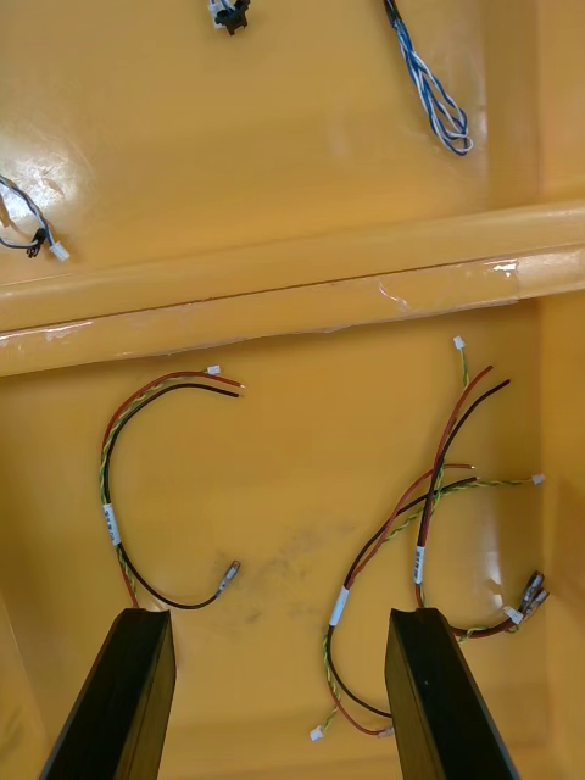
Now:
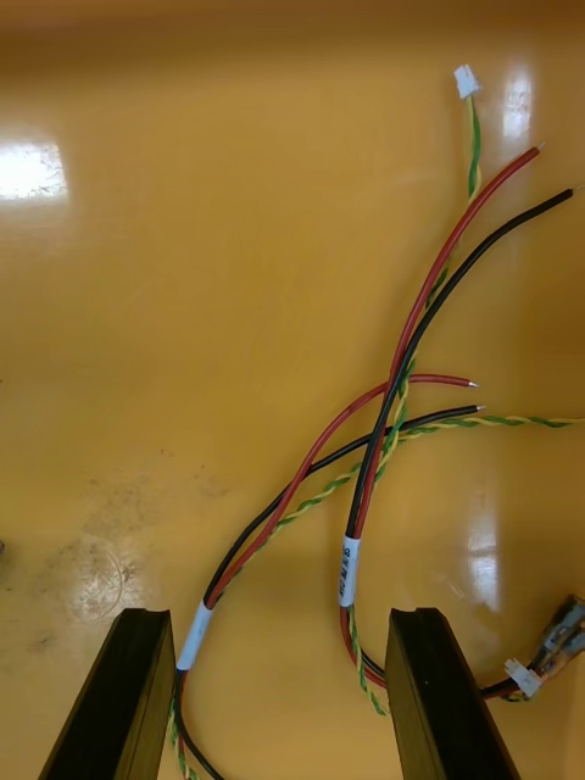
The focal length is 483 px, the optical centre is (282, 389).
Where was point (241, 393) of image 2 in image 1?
[362, 478]
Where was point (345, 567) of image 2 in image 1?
[417, 562]
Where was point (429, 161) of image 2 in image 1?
[445, 372]
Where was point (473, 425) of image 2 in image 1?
[475, 486]
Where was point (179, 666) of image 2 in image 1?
[331, 623]
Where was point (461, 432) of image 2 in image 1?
[470, 490]
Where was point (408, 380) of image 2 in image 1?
[443, 468]
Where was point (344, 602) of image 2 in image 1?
[417, 581]
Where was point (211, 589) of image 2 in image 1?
[348, 578]
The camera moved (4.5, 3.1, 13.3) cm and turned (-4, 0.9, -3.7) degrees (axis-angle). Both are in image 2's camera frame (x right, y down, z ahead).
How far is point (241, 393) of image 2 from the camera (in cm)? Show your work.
Match in image 1: (362, 478)
Lens distortion: small
Without the rotation = (362, 478) rotated by (4, -0.9, 3.7) degrees = (349, 448)
Disparity in x = 349 − 241 = 108 px
Pixels from centre = 349 − 282 = 67 px
Depth = (focal length × move right − pixels from centre × move ahead) ÷ disparity = (483 × 4.5 − 67 × 13.3) ÷ 108 = (2173.5 − 891.1) ÷ 108 = 1282.4 ÷ 108 = 11.9 cm
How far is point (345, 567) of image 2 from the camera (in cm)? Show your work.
Match in image 1: (417, 562)
Lens distortion: small
Without the rotation = (417, 562) rotated by (4, -0.9, 3.7) degrees = (396, 532)
Disparity in x = 396 − 345 = 51 px
Pixels from centre = 396 − 282 = 114 px
Depth = (focal length × move right − pixels from centre × move ahead) ÷ disparity = (483 × 4.5 − 114 × 13.3) ÷ 51 = (2173.5 − 1516.2) ÷ 51 = 657.3 ÷ 51 = 12.9 cm
